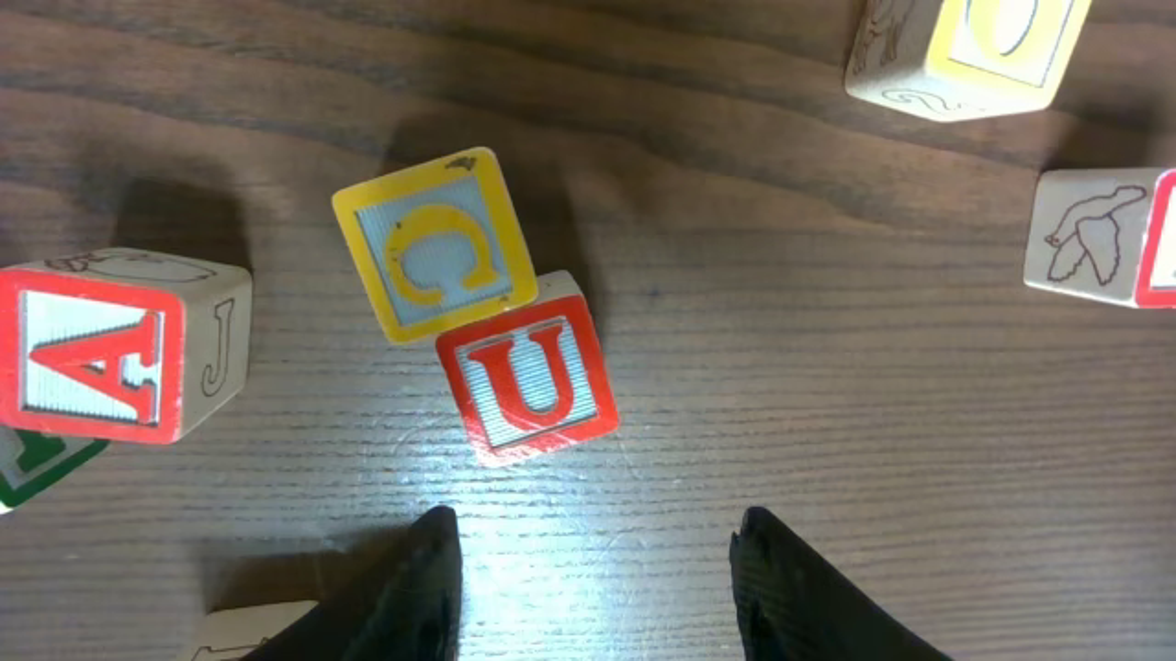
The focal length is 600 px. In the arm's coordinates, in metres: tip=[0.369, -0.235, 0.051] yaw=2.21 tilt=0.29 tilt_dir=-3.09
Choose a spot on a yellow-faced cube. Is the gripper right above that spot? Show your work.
Yellow-faced cube: pixel (958, 61)
Going straight down, the gripper lands at: (551, 415)
Offset right in the image ~ 0.073 m
Offset up in the image ~ 0.080 m
Image right, in the arm's axes = (cos(yaw), sin(yaw)) = (cos(2.21), sin(2.21)) = (-0.597, 0.803)
Image up, in the arm's axes = (-sin(yaw), cos(yaw)) = (-0.803, -0.597)
Move = offset right * image right + offset up * image up = 0.073 * (-0.597, 0.803) + 0.080 * (-0.803, -0.597) = (-0.108, 0.011) m
Target = tip + move = (0.369, -0.235) + (-0.108, 0.011) = (0.261, -0.224) m
Length of the move = sqrt((-0.108)**2 + 0.011**2) = 0.109 m
Lined up (within 0.02 m)? 0.109 >= 0.02, so no
